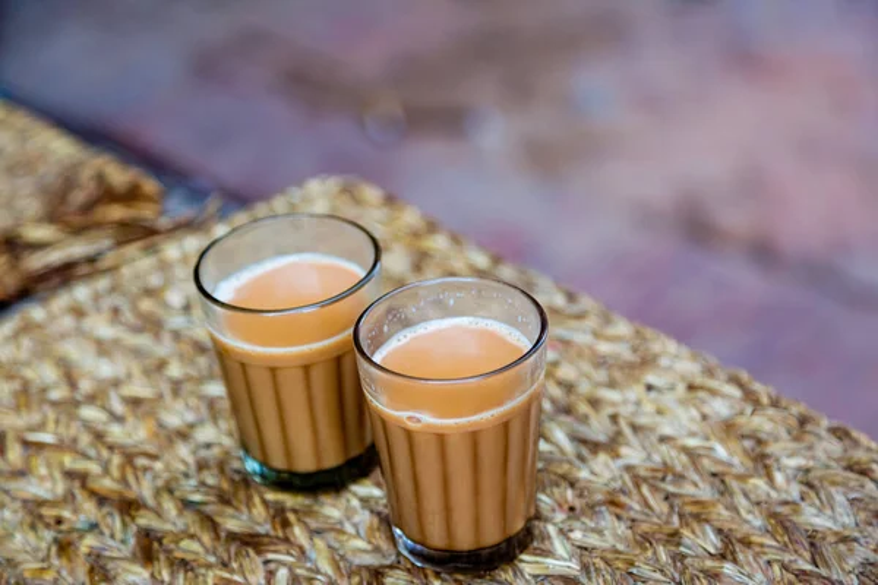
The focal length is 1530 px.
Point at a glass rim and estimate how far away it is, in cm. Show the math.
Position in the image: (464, 379)
Edge pixels: (354, 337), (548, 326)
Apparent span = √((548 − 354)² + (337 − 326)²) = 194 px
Physical span ≈ 6.1 cm
Distance from the camera = focal length × physical span ÷ apparent span = 1530 × 6.1 ÷ 194 = 48.1 cm
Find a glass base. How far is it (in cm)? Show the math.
Position in the image: (466, 556)
Edge pixels: (400, 552), (530, 543)
Apparent span = √((530 − 400)² + (552 − 543)²) = 130 px
Physical span ≈ 4.4 cm
Distance from the camera = focal length × physical span ÷ apparent span = 1530 × 4.4 ÷ 130 = 51.8 cm
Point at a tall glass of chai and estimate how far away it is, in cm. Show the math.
Position in the image: (457, 416)
Edge pixels: (448, 278), (466, 568)
Apparent span = √((466 − 448)² + (568 − 278)²) = 291 px
Physical span ≈ 9.6 cm
Distance from the camera = focal length × physical span ÷ apparent span = 1530 × 9.6 ÷ 291 = 50.5 cm
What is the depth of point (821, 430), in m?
0.560
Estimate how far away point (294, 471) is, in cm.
55.3
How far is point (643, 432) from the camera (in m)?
0.568
